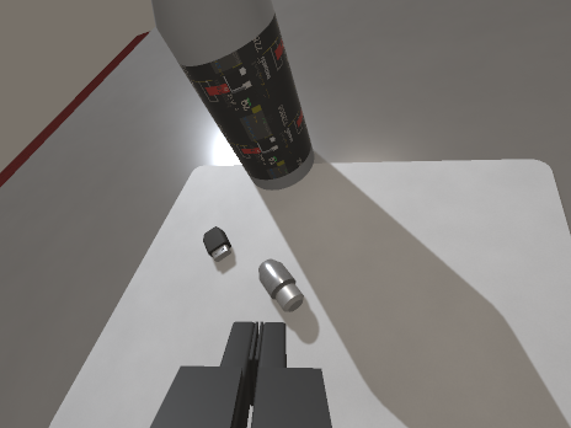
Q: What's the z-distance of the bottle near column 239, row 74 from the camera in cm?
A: 14.5 cm
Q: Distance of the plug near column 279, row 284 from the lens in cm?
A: 15.7 cm
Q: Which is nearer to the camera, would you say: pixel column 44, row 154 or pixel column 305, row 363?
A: pixel column 305, row 363
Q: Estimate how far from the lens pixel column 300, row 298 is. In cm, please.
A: 15.5 cm
